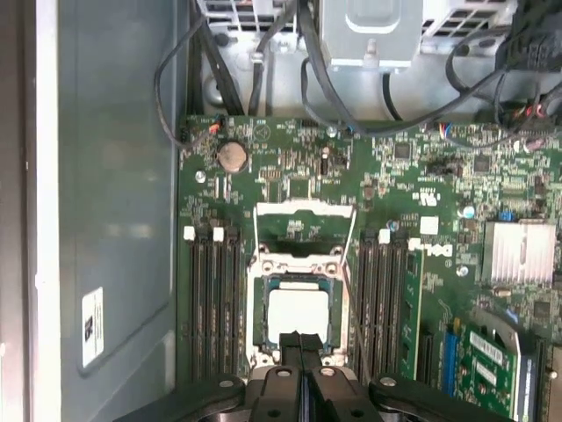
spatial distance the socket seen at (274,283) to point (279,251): 2.4 centimetres
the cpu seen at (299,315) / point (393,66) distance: 17.5 centimetres
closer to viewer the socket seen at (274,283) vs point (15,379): Point (15,379)
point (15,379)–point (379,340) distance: 22.4 centimetres
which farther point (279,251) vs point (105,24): Point (279,251)
